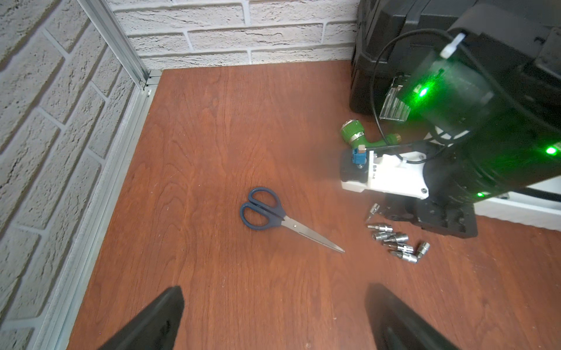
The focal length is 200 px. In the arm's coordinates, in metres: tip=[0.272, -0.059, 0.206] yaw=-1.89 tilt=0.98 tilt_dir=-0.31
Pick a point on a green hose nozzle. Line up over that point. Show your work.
Green hose nozzle: at (361, 138)
Going straight down, the gripper lands at: (280, 295)
Gap right in the image ≈ 0.146 m
Gap up in the image ≈ 0.225 m
Image right, in the arm's axes = (cos(yaw), sin(yaw)) = (cos(-1.89), sin(-1.89)) = (-0.314, -0.949)
Image up, in the arm's axes = (-sin(yaw), cos(yaw)) = (0.949, -0.314)
Move = gap right * image right + gap up * image up = 0.146 * (-0.314, -0.949) + 0.225 * (0.949, -0.314) = (0.168, -0.209) m
New position = tip + move = (0.272, -0.059) + (0.168, -0.209) = (0.440, -0.268) m
Distance to move = sqrt(0.168^2 + (-0.209)^2) = 0.268 m
Already lined up (within 0.02 m)? 0.268 >= 0.02, so no
